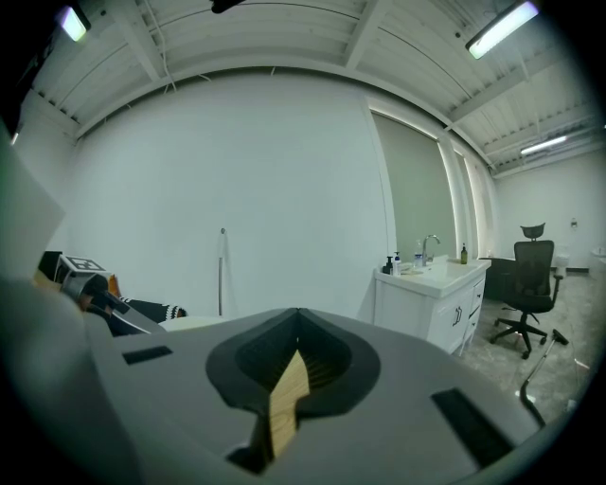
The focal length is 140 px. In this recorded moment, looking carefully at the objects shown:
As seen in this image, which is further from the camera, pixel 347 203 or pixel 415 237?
pixel 415 237

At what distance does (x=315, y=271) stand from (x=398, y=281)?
0.495 m

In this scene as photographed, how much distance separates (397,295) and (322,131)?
48.63 inches

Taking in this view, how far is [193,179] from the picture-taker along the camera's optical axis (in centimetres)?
77.0

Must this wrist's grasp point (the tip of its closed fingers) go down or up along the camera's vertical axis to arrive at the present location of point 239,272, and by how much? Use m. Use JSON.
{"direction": "down", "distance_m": 0.132}

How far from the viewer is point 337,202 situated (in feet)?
2.989

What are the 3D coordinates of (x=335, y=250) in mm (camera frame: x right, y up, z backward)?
(212, -59, -896)

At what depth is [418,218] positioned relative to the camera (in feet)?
3.963

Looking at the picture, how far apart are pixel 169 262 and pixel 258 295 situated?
628 millimetres

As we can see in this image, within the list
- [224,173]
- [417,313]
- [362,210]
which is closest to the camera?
[417,313]

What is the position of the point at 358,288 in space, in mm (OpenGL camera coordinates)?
(382, -321, -914)

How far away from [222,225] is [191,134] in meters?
0.799

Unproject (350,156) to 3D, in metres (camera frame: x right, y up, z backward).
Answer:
(0.361, 0.629, -0.947)

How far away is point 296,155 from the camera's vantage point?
0.881 metres

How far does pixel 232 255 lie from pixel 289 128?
96.0 centimetres

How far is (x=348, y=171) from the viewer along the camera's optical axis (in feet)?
3.074

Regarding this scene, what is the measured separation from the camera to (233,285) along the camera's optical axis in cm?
79.3

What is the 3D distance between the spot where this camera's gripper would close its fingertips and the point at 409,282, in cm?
79.8

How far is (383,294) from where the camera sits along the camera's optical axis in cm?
84.3

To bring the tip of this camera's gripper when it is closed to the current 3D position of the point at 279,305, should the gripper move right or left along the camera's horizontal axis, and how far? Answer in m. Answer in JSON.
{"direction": "left", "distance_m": 0.131}

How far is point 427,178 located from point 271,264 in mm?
1934

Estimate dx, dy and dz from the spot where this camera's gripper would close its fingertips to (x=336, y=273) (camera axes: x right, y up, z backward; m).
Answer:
(0.227, -0.152, -0.785)

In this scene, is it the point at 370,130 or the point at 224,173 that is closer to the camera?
the point at 224,173

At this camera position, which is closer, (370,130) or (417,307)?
(417,307)

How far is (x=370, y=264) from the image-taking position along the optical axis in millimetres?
935

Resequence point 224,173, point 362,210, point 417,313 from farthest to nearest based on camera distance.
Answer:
point 362,210 > point 224,173 > point 417,313

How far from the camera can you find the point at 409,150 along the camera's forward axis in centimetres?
126.8
